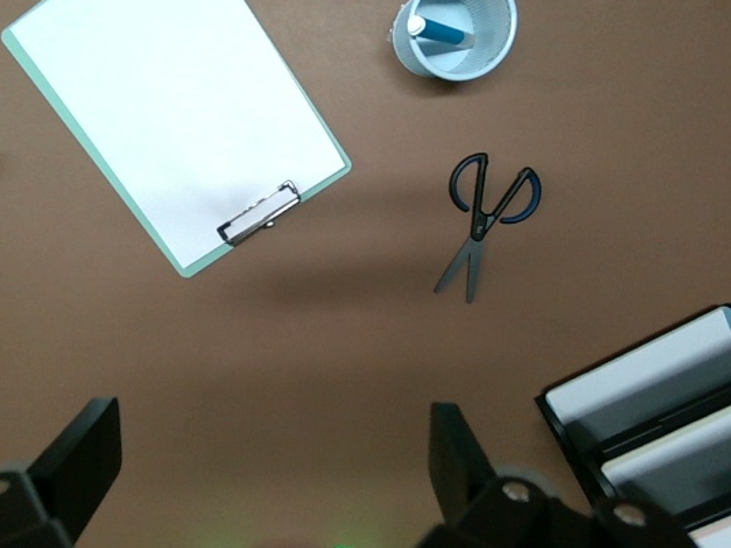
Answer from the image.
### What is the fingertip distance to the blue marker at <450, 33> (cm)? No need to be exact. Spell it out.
Forty centimetres.

